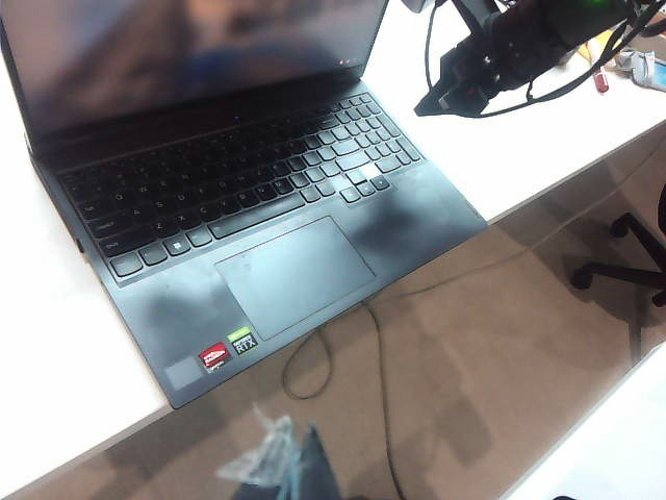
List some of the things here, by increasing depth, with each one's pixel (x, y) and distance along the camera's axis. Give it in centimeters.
1. black laptop: [227, 172]; 43.2 cm
2. black office chair: [582, 278]; 160.3 cm

